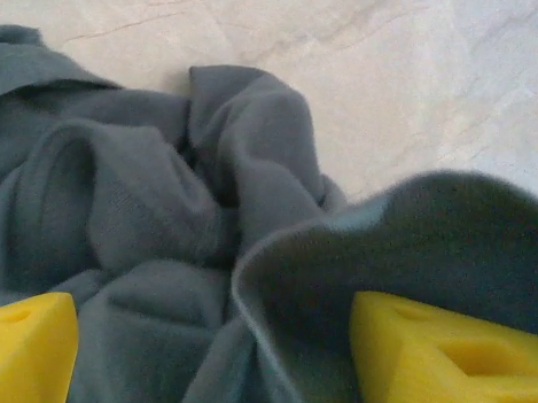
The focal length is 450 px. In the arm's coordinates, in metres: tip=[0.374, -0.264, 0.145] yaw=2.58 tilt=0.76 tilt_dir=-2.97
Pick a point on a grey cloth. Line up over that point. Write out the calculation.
Grey cloth: pixel (13, 176)
Going straight down, the gripper lands at: (117, 270)
Offset right in the image ≈ -0.021 m
Offset up in the image ≈ 0.027 m
Image right, in the arm's axes = (cos(yaw), sin(yaw)) = (cos(2.58), sin(2.58)) = (-0.846, 0.533)
Image up, in the arm's axes = (-sin(yaw), cos(yaw)) = (-0.533, -0.846)
Move = offset right * image right + offset up * image up = -0.021 * (-0.846, 0.533) + 0.027 * (-0.533, -0.846) = (0.003, -0.034) m
New position = tip + move = (0.374, -0.264) + (0.003, -0.034) = (0.377, -0.298) m
Distance to move = sqrt(0.003^2 + (-0.034)^2) = 0.034 m
Lined up to begin with (within 0.02 m)? 0.034 >= 0.02, so no
